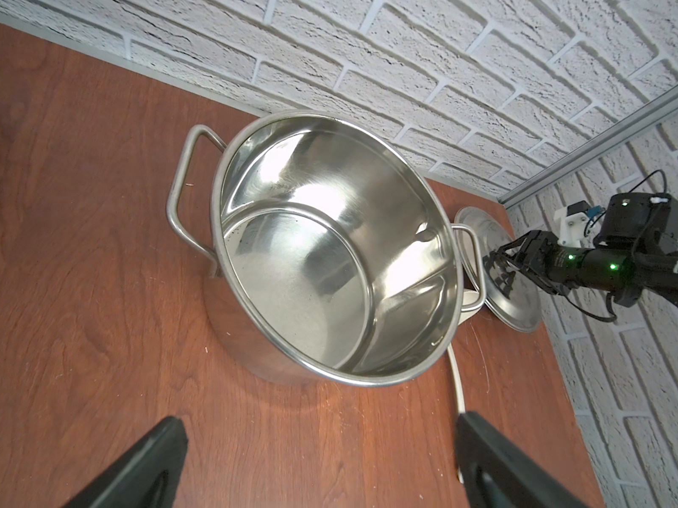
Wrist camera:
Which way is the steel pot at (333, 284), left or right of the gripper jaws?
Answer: Right
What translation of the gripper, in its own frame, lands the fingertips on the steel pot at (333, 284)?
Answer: 0.015 m to the right; 0.130 m down; 0.296 m forward
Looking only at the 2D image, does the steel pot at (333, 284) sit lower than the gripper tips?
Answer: No
